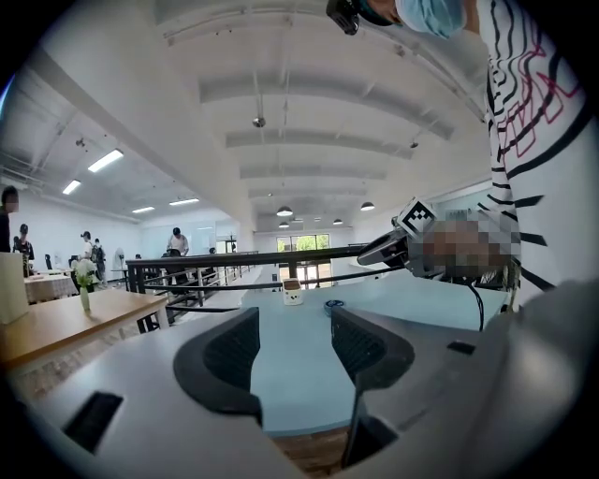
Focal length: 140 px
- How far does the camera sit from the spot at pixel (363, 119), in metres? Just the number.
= 2.677
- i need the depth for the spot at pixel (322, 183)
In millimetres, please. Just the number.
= 5577
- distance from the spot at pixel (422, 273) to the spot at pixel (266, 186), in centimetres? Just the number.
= 602.7
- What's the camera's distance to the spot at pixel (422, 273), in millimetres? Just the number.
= 250
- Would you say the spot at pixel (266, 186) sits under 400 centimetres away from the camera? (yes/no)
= No
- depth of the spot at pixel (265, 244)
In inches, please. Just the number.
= 253.9
